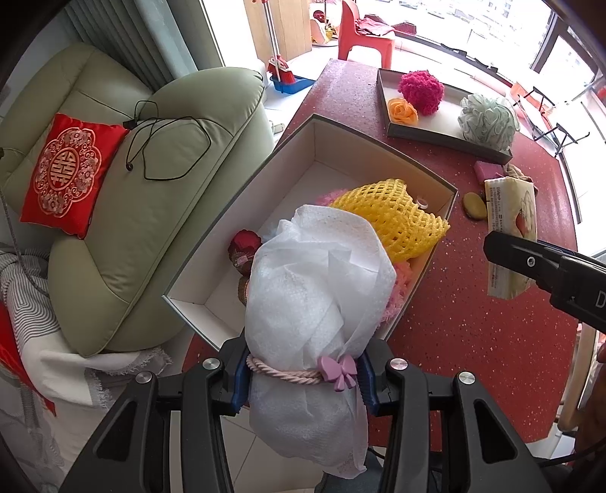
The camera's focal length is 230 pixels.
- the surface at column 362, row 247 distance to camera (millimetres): 88
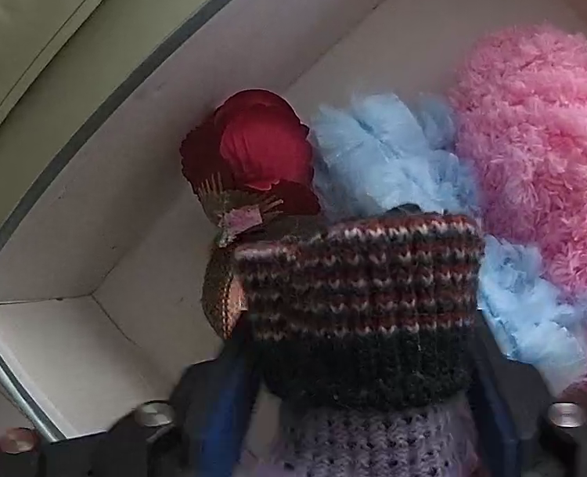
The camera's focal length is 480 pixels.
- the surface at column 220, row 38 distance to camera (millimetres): 134
